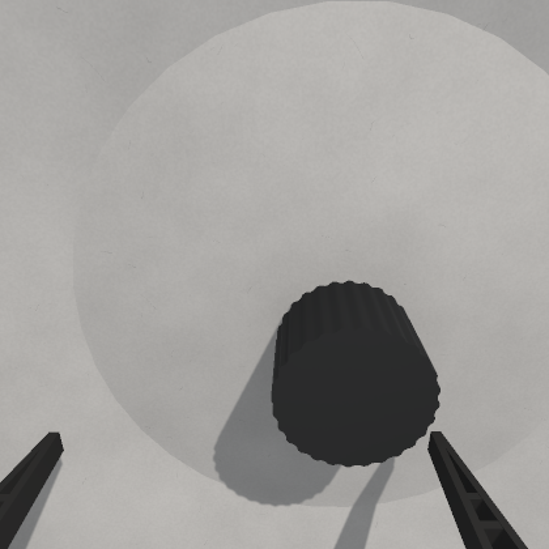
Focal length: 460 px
> What depth does the camera see pixel column 395, row 182 at? Roughly is fine.
The camera sees pixel column 395, row 182 at a depth of 0.12 meters.
> Is the plate at column 254, row 182 at less than 0.1 meters from the camera? Yes or no?
no
> Is the camera more than 0.3 meters away from the cap at column 352, row 377? Yes or no?
no
> Distance of pixel column 150, row 79 from the lens? Roughly is fine.
The picture puts pixel column 150, row 79 at a depth of 0.11 meters.
> what depth is pixel column 86, row 471 at
Roughly is fine.
The scene depth at pixel column 86, row 471 is 0.15 meters.
